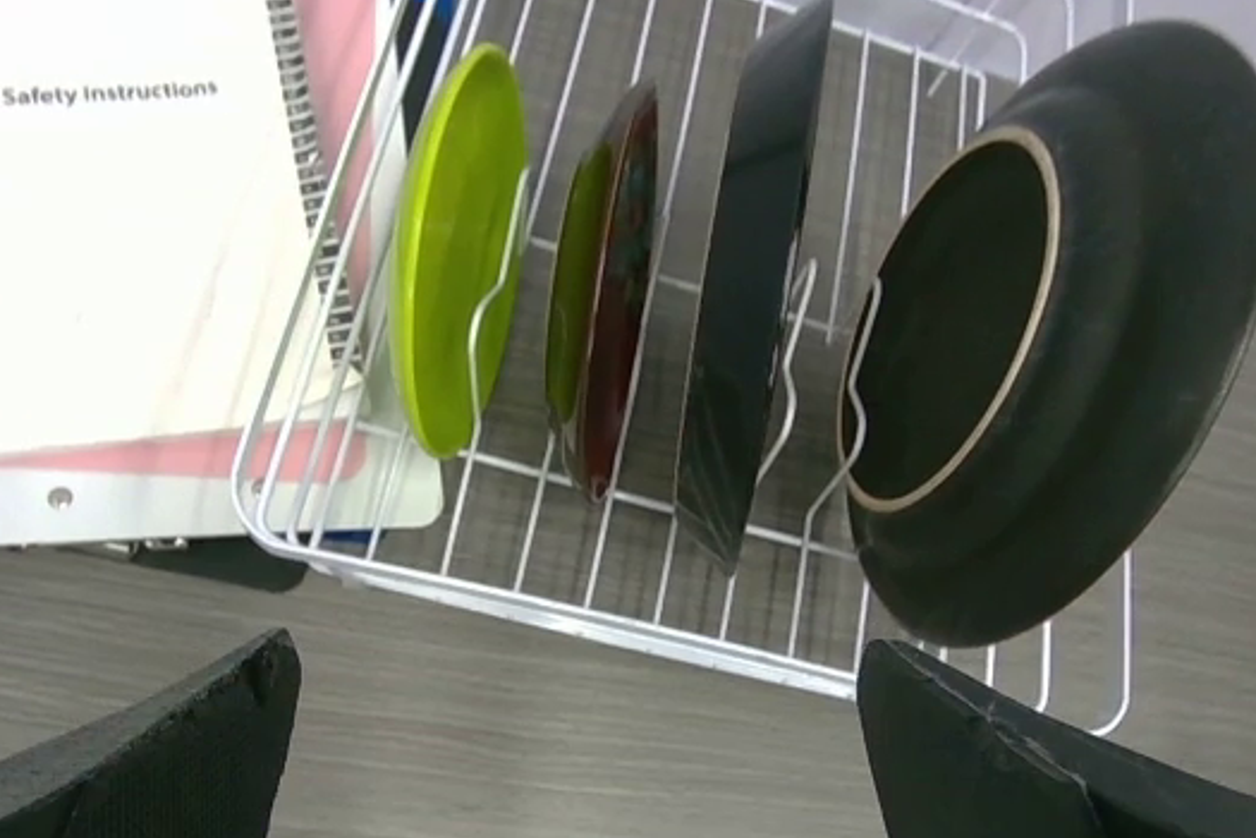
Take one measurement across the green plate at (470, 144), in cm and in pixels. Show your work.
True size: about 13.8 cm
Edges: (442, 456), (474, 48)
Size in the image = sqrt((474 - 442)^2 + (456 - 48)^2) = 409 px
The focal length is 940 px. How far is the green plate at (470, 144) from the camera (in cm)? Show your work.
Depth = focal length * true size / size in the image = 940 * 13.8 / 409 = 31.7 cm
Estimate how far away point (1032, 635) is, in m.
0.452
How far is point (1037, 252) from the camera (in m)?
0.287
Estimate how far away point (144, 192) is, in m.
0.386
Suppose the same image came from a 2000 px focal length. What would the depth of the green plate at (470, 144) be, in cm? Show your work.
Depth = focal length * true size / size in the image = 2000 * 13.8 / 409 = 67.5 cm
